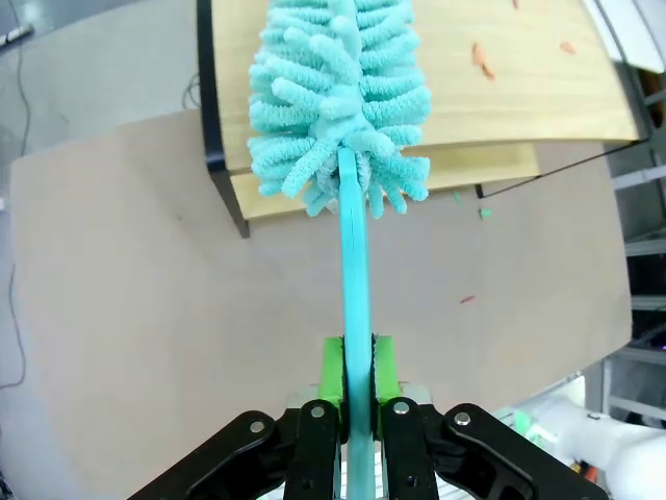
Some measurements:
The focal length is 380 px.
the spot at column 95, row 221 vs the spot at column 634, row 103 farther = The spot at column 95, row 221
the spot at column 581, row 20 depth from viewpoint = 0.28 m
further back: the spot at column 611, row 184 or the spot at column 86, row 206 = The spot at column 611, row 184
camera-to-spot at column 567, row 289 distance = 0.64 m
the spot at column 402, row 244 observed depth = 0.59 m
